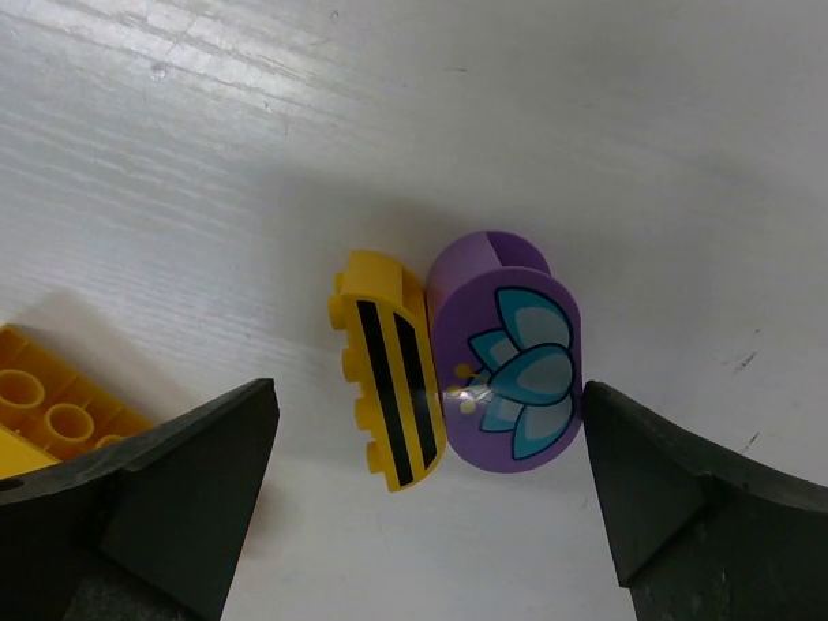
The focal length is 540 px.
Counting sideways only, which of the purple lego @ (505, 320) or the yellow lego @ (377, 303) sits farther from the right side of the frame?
the yellow lego

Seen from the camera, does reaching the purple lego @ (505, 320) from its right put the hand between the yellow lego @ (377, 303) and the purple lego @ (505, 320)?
no

